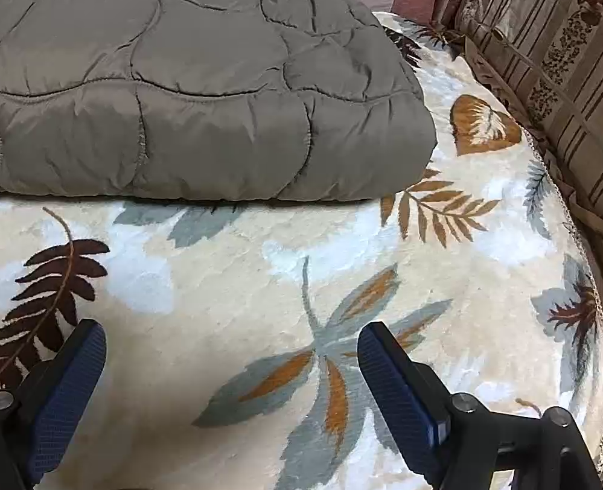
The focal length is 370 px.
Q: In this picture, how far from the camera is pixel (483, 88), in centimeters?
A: Depth: 47.7 centimeters.
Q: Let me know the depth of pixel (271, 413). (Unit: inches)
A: Its depth is about 7.6 inches.
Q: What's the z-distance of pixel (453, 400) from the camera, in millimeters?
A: I'd estimate 82 millimeters.
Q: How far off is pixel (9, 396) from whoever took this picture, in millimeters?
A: About 62 millimeters from the camera.
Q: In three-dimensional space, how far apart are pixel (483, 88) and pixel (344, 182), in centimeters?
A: Somewhere around 39.3 centimeters.
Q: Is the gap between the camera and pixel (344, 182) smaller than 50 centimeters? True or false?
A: true
